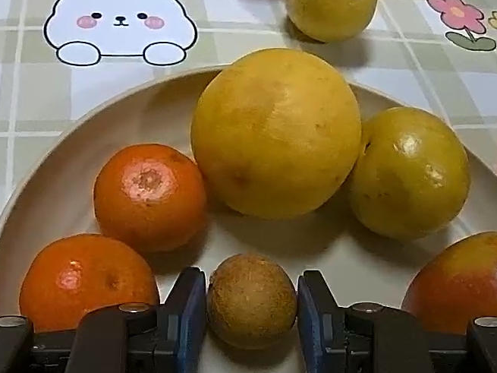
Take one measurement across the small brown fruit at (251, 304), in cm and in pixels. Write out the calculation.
True size ≈ 2.6 cm
Edges: (251, 254), (251, 349)
Size in pixels = 349 - 254 = 95 px
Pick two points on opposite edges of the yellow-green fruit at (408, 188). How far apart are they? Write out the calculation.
True size ≈ 4.5 cm
Edges: (395, 238), (428, 112)
Size in pixels = √((428 - 395)² + (238 - 112)²) = 130 px
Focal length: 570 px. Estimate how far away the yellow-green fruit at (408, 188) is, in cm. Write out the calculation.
Depth = focal length · true size / size in pixels = 570 · 4.5 / 130 = 19.7 cm
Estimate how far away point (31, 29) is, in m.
0.241
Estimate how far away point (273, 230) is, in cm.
19.8
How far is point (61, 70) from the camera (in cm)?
23.0
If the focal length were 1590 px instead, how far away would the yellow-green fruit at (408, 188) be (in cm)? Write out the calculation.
Depth = focal length · true size / size in pixels = 1590 · 4.5 / 130 = 55.0 cm
